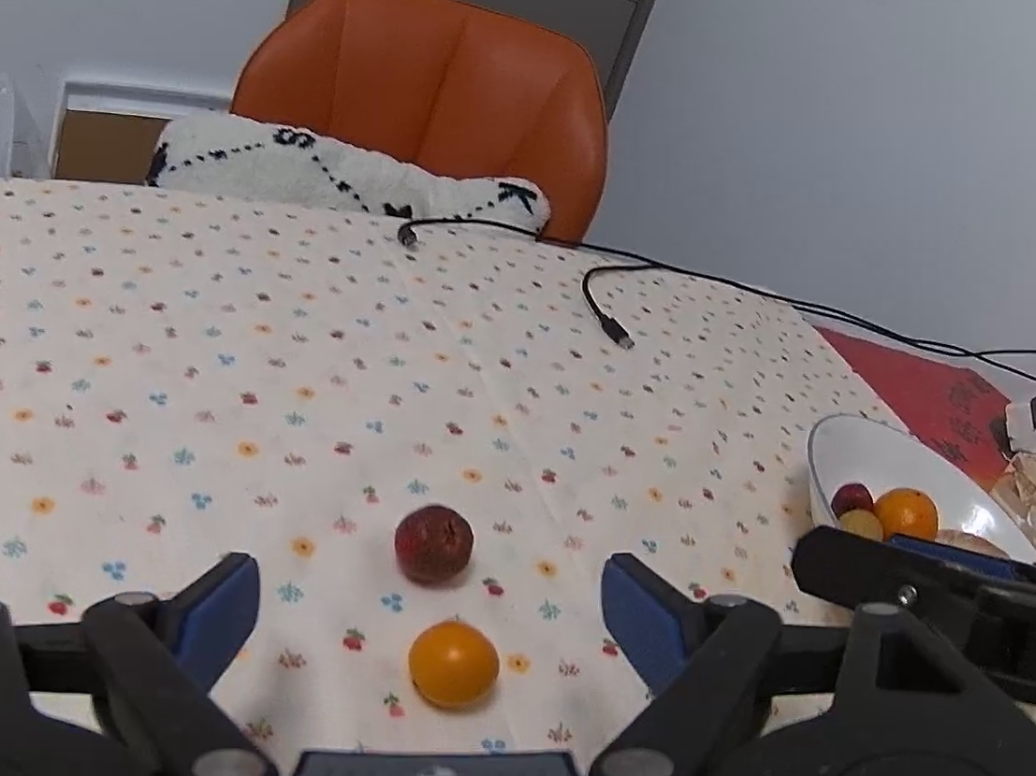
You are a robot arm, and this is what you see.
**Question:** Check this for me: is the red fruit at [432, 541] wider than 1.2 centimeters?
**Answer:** yes

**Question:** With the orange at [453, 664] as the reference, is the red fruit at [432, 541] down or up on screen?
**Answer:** up

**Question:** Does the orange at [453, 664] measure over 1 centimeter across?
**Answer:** yes

